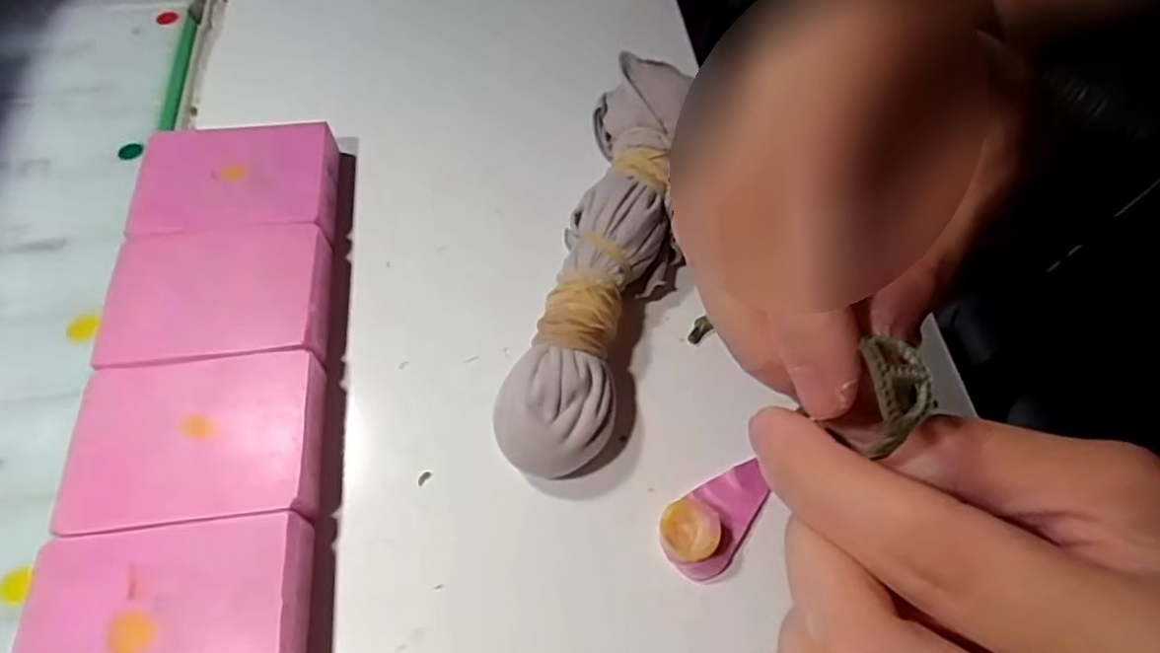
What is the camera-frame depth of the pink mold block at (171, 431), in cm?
23.1
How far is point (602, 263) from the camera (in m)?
0.241
